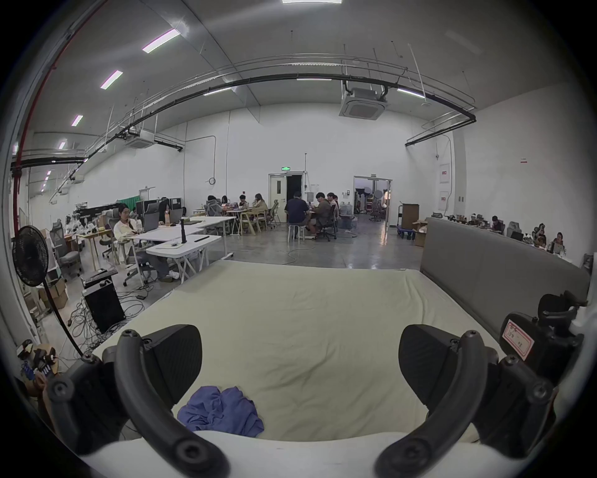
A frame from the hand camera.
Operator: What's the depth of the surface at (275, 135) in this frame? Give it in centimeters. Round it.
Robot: 650
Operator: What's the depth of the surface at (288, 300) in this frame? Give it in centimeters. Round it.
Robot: 104
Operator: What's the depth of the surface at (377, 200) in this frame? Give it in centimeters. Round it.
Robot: 722
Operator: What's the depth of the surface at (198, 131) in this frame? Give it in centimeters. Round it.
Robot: 656
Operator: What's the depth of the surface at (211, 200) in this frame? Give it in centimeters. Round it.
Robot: 457
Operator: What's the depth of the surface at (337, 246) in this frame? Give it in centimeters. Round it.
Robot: 422
